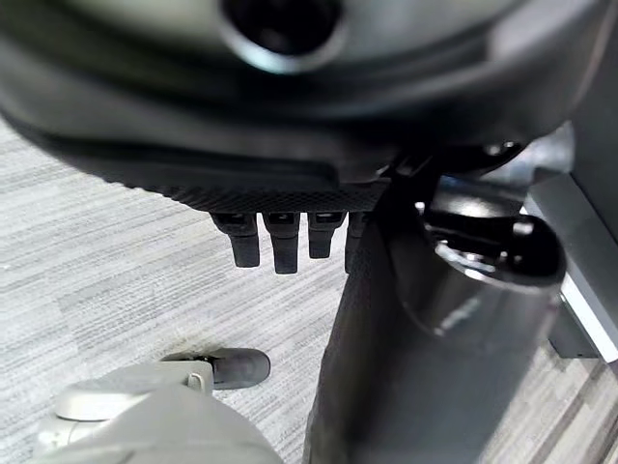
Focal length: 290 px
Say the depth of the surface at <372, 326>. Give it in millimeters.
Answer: about 67 millimeters
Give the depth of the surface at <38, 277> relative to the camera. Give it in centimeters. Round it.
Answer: about 52 centimeters
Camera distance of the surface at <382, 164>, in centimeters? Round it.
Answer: about 6 centimeters
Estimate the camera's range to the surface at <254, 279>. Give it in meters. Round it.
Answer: about 0.65 meters
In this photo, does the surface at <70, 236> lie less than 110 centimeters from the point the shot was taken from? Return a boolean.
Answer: true
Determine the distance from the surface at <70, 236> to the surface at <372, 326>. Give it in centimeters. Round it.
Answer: about 69 centimeters
